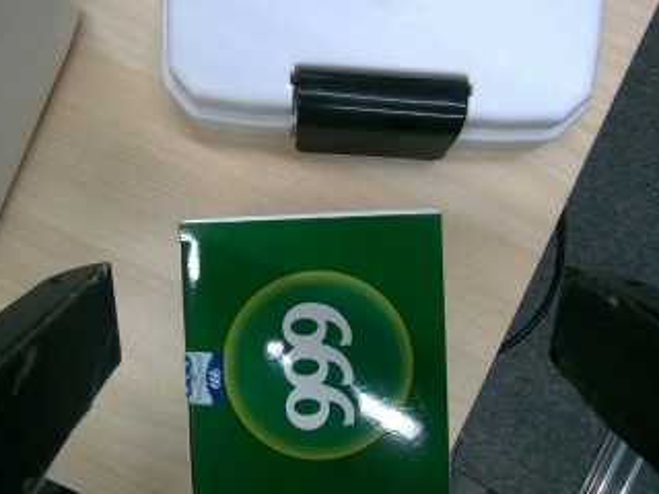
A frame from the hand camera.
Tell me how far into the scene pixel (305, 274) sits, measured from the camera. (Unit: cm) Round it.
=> Pixel (305, 274) sits about 13 cm away.
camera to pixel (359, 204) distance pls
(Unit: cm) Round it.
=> The camera is 20 cm from pixel (359, 204).
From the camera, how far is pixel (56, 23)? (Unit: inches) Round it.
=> Pixel (56, 23) sits about 7 in away.
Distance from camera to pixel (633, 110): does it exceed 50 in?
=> No.
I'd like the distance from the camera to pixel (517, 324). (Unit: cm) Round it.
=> That's 88 cm.
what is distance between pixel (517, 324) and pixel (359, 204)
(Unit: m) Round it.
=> ~0.78 m
